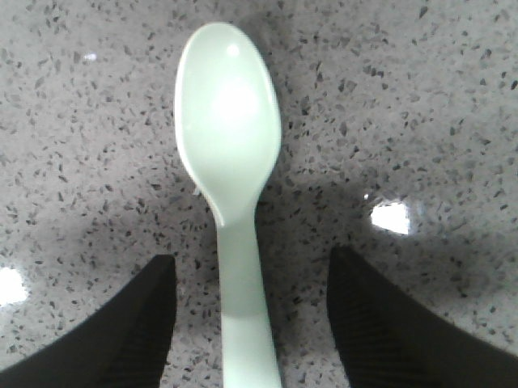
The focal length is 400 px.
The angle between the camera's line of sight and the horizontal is 82 degrees.
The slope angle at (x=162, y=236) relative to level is 0 degrees.
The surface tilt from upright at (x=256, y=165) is 84 degrees.
